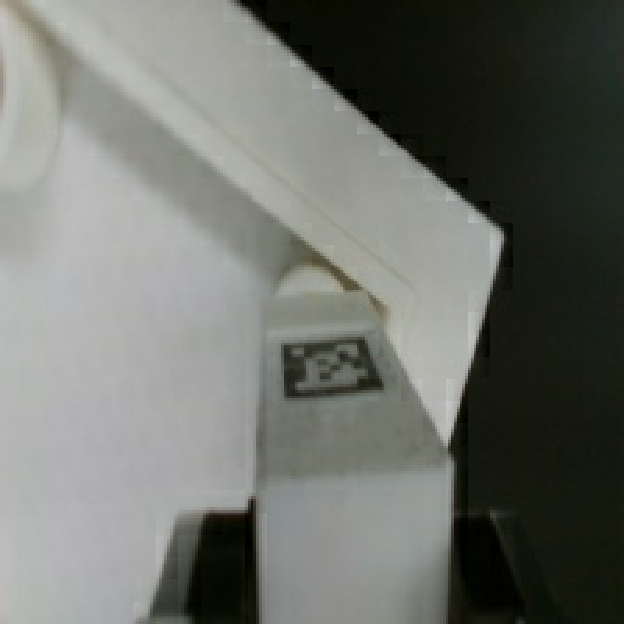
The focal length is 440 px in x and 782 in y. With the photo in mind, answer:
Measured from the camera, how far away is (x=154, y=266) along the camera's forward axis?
0.158m

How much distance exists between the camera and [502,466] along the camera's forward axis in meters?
0.169

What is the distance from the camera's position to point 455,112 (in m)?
0.159

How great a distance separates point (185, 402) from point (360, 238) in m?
0.074

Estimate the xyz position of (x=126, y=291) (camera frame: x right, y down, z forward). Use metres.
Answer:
(-0.068, -0.003, 0.158)

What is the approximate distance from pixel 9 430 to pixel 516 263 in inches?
7.47

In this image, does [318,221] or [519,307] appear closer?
[318,221]

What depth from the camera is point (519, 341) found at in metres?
0.166

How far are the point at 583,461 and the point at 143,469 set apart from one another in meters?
0.166

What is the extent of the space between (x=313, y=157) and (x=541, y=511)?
0.388ft

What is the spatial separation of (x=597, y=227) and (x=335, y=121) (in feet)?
0.340

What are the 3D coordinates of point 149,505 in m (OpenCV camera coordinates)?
(-0.062, 0.041, 0.164)

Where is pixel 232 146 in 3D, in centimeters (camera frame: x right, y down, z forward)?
(-2.5, -2.7, 13.2)

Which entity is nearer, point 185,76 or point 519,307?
point 185,76

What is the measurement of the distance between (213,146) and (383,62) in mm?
64

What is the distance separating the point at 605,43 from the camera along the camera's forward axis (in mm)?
158

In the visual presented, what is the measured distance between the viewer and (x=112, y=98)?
0.503 feet

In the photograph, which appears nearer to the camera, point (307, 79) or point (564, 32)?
point (307, 79)

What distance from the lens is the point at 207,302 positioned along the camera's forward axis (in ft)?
0.522

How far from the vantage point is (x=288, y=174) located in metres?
0.133

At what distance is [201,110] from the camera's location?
0.131m
